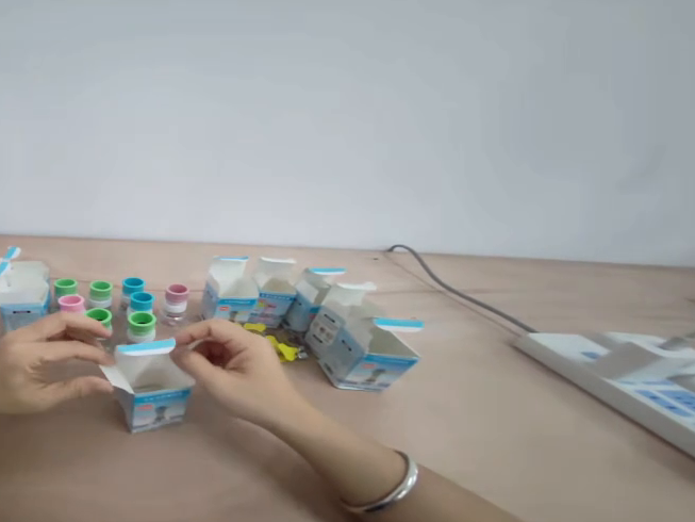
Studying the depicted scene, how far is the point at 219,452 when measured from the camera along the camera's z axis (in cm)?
25.4

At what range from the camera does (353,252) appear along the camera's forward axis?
0.81 m

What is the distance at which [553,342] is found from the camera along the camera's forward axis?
1.962ft

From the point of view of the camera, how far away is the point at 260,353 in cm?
24.2

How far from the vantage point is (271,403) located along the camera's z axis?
226 millimetres

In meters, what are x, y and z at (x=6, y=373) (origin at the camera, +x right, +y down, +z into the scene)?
(-0.196, 0.098, 0.146)

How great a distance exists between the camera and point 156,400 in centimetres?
22.0

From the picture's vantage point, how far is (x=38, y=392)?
162 mm

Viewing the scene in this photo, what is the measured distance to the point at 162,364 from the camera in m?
0.27

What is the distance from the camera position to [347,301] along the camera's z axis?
0.43m

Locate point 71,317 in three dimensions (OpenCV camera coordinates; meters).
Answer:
(-0.176, 0.052, 0.192)

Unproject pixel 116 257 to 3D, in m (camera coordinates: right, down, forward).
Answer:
(-0.323, -0.014, 0.466)

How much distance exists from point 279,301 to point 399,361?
0.13 metres
